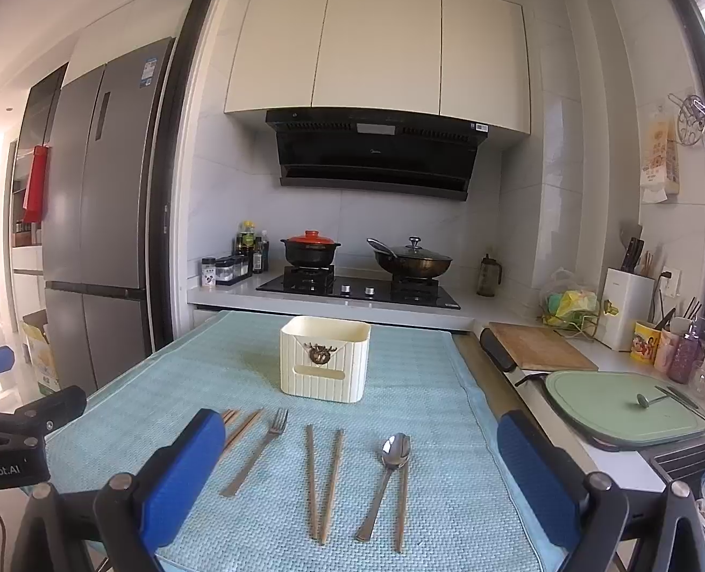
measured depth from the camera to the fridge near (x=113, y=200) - 40.8 inches.
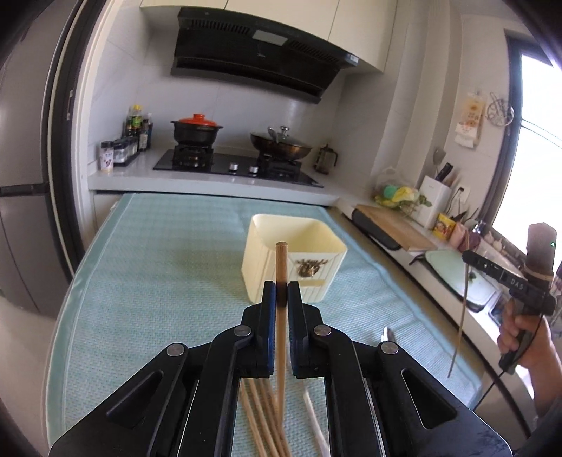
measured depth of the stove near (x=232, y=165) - 33.4 inches.
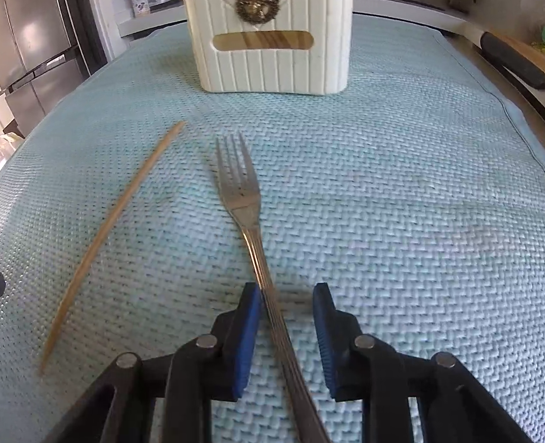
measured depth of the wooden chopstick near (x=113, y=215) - 6.7 inches.
